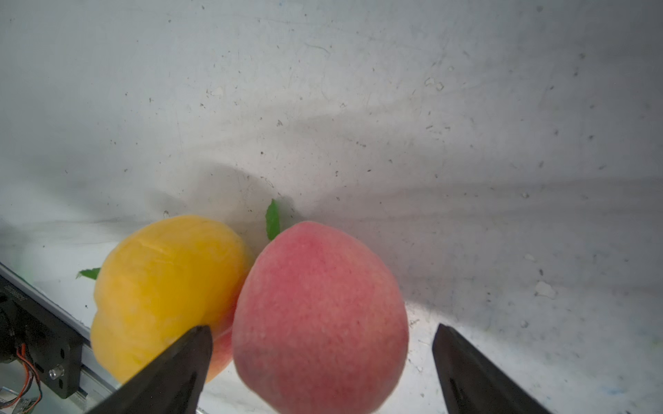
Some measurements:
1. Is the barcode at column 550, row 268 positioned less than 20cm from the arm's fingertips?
I can't tell, because I don't see any barcode.
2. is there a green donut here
No.
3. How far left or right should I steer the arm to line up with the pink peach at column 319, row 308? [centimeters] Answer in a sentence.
The arm's lateral step to align the jaws with the pink peach at column 319, row 308 is 0.2cm left.
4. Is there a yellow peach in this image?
Yes.
